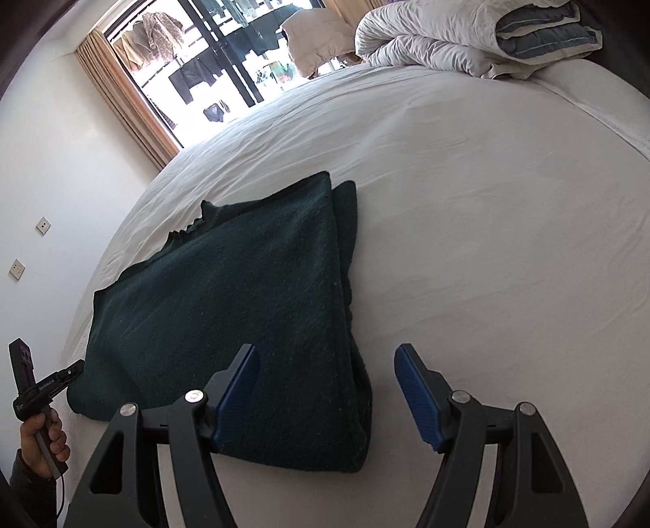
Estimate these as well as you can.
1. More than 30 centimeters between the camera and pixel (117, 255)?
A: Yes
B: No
A
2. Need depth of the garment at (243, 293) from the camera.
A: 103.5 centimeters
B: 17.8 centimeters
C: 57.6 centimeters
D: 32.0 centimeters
B
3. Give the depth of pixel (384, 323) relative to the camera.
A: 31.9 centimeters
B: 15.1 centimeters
B
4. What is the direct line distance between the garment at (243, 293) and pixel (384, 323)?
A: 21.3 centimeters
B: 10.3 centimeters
B
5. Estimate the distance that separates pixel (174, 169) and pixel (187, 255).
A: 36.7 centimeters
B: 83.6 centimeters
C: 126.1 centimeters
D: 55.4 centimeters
B
